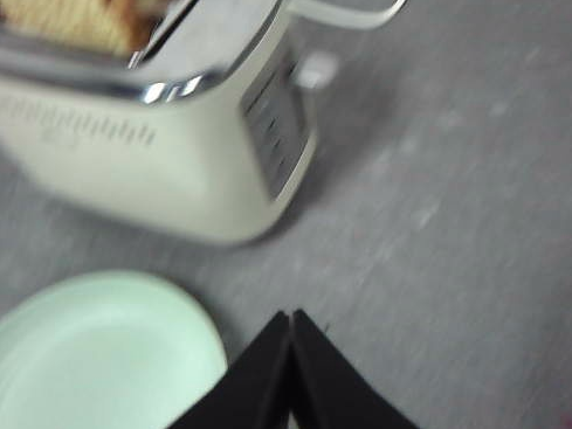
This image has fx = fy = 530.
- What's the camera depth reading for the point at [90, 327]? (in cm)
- 39.7 cm
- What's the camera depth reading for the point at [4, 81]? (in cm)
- 32.1 cm
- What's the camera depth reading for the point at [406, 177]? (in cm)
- 44.5 cm
